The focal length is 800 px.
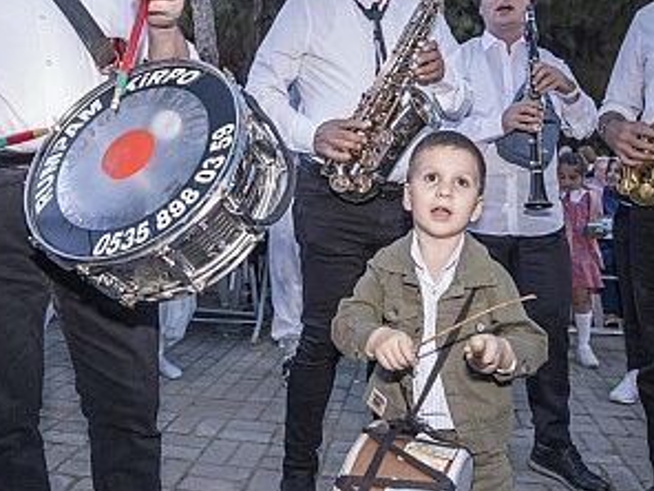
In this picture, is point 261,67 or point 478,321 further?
point 261,67

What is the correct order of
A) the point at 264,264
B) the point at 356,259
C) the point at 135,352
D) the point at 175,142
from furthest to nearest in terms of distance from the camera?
the point at 264,264 > the point at 356,259 > the point at 135,352 > the point at 175,142

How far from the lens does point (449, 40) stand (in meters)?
3.87

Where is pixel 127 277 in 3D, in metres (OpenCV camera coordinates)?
(-0.47, 0.07, 1.88)

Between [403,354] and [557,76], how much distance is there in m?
2.20

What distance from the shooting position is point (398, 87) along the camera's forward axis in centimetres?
336

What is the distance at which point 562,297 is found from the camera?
405 cm

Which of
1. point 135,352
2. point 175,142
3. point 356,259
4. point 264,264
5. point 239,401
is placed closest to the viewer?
point 175,142

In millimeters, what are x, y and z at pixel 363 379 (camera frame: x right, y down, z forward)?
(253, 950, 5848)

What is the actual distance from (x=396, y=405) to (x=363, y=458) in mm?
474

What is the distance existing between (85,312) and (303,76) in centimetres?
168

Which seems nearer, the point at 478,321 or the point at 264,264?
the point at 478,321

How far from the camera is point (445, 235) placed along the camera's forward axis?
263 centimetres

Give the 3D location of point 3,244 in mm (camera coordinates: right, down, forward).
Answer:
(-916, -4, 2233)

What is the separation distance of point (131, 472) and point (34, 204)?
2.98ft

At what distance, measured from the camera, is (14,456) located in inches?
91.0

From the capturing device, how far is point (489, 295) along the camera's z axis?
262 cm

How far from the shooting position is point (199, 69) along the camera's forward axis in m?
2.04

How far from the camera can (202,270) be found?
1.89m

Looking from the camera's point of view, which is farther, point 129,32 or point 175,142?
point 129,32

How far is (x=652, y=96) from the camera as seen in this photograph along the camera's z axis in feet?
11.7

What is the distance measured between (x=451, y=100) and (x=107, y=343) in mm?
2011

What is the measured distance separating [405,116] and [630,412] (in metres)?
2.93
